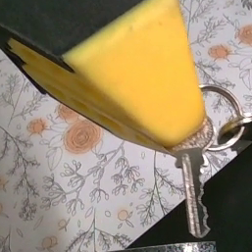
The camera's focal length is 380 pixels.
relative depth the spot at x=52, y=174 wrt the key @ x=196, y=193 = 10.4 in
closer to viewer the spot at x=16, y=23 vs the spot at x=50, y=165 = The spot at x=16, y=23
camera depth of the spot at x=79, y=15 = 4.1 in
measured distance the key @ x=196, y=193 to the spot at x=82, y=191 = 10.0 in
depth of the spot at x=121, y=19 = 4.0 in
the spot at x=82, y=191 depth estimate = 13.5 in
distance from camera to the spot at x=123, y=235 = 12.1 in
